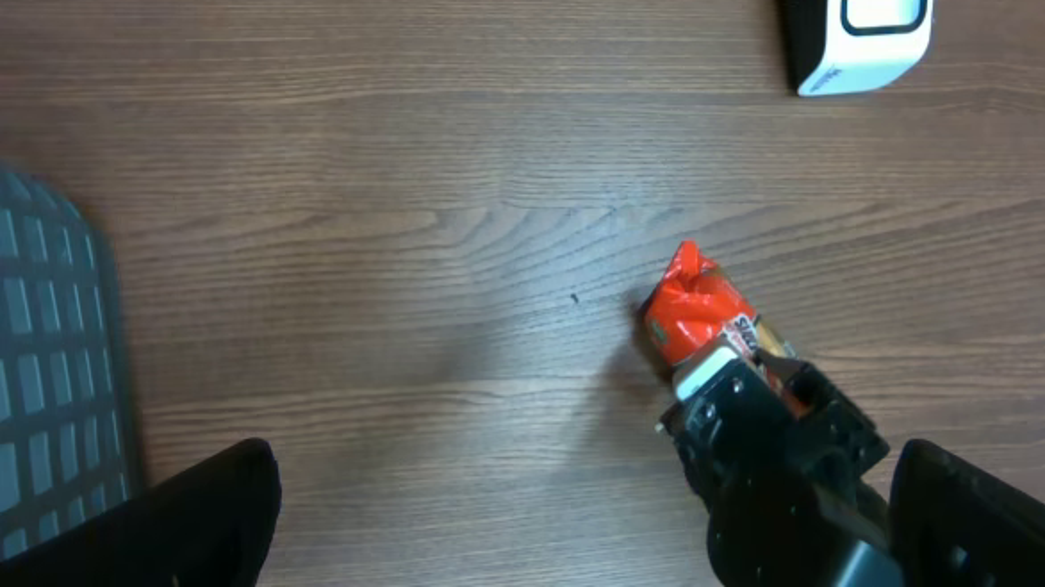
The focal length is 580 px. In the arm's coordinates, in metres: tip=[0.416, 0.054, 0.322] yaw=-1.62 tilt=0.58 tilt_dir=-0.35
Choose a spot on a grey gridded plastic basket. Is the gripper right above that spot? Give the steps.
Grey gridded plastic basket: pixel (68, 452)
Going straight down, the gripper lands at: (482, 357)
Gap right in the image: about -0.205 m
Gap up in the image: about -0.042 m
Image right, in the arm's axes = (cos(yaw), sin(yaw)) = (cos(-1.62), sin(-1.62)) = (-0.049, -0.999)
Image up, in the arm's axes = (-sin(yaw), cos(yaw)) = (0.999, -0.049)
Move = gap right * image right + gap up * image up = -0.205 * (-0.049, -0.999) + (-0.042) * (0.999, -0.049) = (-0.032, 0.207) m
Goal = tip + move = (0.416, 0.054) + (-0.032, 0.207) = (0.384, 0.261) m
Length of the move = sqrt((-0.032)^2 + 0.207^2) = 0.209 m
Lined up (within 0.02 m)? 0.209 >= 0.02, so no
